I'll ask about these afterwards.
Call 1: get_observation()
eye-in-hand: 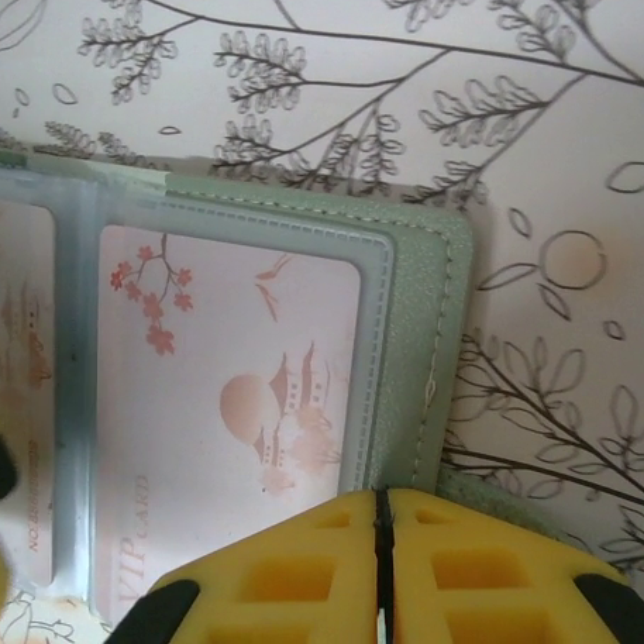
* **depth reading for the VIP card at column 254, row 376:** 9.8 cm
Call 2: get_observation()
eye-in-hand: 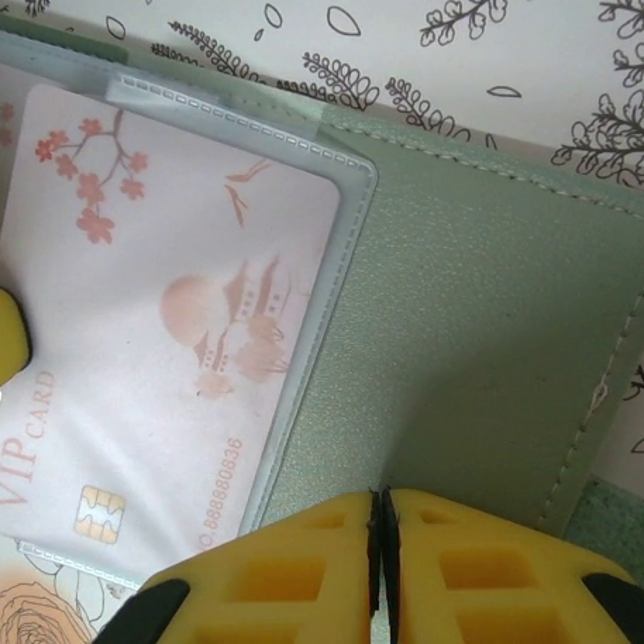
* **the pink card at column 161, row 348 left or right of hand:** Left
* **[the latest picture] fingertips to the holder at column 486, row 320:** Right 1.5 cm, then up 3.4 cm, then forward 0.5 cm
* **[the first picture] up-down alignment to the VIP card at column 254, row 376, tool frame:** Up 1.8 cm
